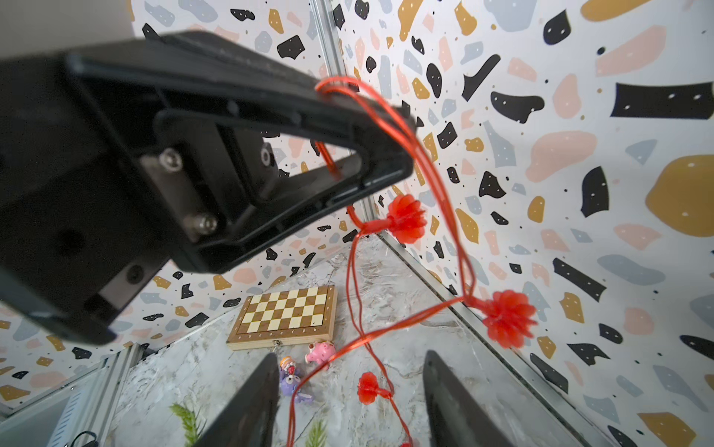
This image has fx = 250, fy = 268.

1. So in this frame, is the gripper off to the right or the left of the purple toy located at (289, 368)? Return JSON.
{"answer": "right"}
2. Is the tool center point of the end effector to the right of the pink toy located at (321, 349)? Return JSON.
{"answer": true}
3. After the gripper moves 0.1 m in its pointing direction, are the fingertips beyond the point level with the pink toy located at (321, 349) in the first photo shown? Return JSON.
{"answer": false}
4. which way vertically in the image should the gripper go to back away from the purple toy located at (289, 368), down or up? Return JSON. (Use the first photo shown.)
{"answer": "up"}
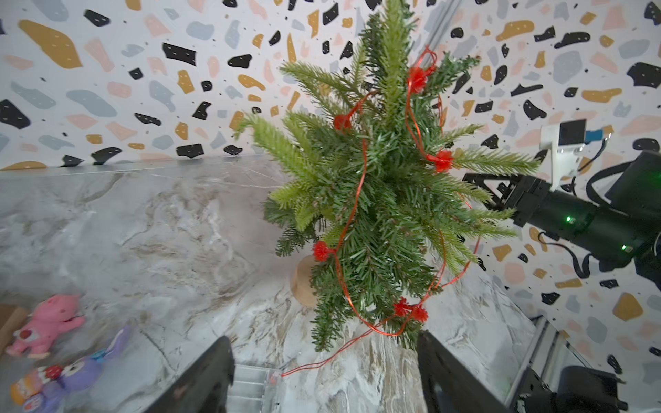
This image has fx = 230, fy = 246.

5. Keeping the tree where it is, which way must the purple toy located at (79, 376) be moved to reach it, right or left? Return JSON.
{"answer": "right"}
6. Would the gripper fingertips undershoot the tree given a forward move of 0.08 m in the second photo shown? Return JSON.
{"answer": true}
